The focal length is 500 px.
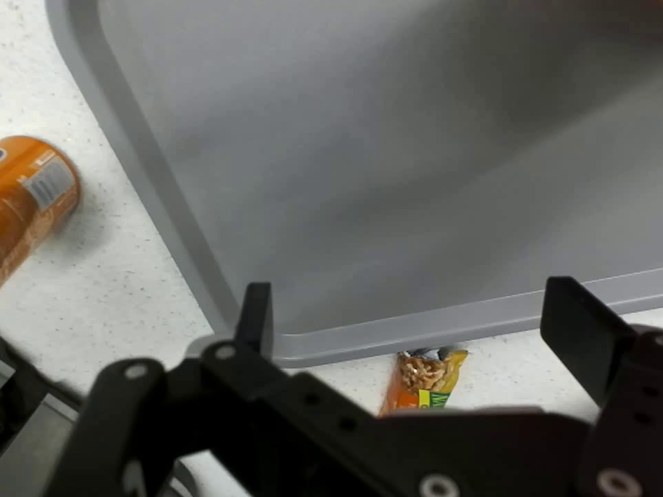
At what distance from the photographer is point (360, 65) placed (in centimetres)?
26.8

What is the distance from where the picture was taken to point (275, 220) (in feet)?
1.064

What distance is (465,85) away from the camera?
27.3 cm

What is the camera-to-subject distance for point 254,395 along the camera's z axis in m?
0.094

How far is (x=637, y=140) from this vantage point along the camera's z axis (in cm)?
28.8

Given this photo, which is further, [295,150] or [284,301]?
[284,301]

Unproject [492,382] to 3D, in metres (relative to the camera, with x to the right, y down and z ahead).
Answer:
(0.126, 0.106, 0.404)

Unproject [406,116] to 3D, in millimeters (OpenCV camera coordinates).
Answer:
(42, -74, 283)

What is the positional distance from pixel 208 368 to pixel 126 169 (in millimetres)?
216

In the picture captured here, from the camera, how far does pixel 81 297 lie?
0.368 m

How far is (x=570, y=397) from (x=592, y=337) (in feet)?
1.043

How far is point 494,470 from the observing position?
0.264 feet

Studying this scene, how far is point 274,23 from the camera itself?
0.844ft

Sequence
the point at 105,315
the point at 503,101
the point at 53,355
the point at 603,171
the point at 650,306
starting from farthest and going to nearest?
the point at 53,355 > the point at 105,315 > the point at 650,306 > the point at 603,171 > the point at 503,101

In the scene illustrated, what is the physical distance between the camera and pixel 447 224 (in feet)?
1.057

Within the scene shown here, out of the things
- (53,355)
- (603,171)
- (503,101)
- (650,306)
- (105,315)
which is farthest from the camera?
(53,355)

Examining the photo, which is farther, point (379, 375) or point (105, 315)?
point (379, 375)

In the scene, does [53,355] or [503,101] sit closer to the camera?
[503,101]

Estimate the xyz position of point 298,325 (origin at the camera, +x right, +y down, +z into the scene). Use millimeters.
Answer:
(-25, 57, 375)

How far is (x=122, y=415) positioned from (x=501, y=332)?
0.305 m

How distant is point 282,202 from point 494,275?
5.94 inches

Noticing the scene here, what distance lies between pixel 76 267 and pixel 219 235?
11.1 centimetres

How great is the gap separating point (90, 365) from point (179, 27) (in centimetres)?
28.5
